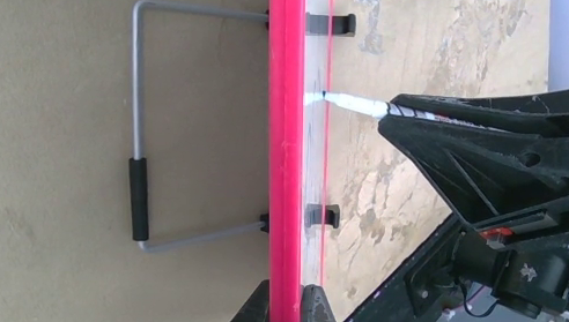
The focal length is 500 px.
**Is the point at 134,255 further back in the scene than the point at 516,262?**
no

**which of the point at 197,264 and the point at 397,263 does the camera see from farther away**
Farther: the point at 397,263

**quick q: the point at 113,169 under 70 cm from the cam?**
yes

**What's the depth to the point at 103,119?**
Roughly 29.5 cm from the viewpoint.

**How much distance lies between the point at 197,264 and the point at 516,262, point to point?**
About 35.0 cm, straight-line.

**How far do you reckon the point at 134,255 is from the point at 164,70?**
Roughly 11.8 cm in a straight line.

